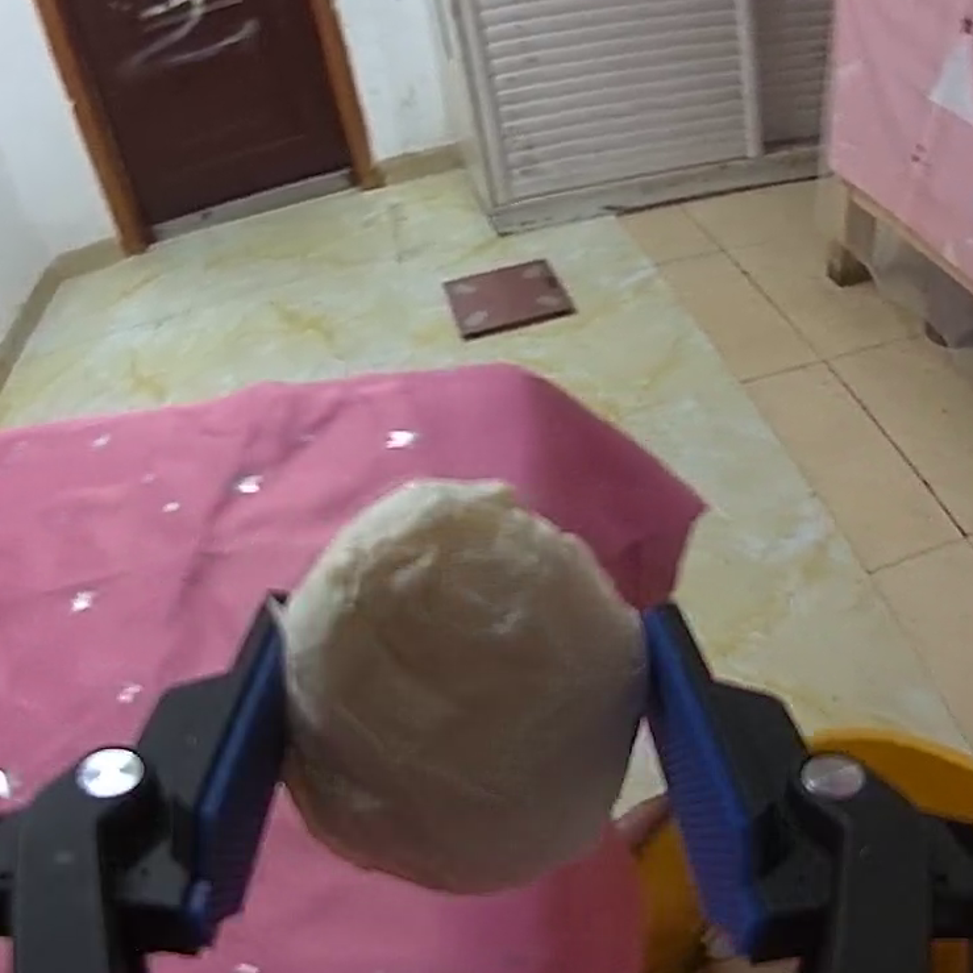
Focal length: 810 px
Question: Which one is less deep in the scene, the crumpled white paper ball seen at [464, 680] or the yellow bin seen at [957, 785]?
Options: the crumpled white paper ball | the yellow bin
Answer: the crumpled white paper ball

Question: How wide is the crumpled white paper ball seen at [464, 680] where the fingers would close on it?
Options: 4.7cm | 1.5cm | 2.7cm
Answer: 4.7cm

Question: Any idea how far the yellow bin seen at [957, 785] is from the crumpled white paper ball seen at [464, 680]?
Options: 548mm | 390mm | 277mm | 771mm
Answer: 277mm

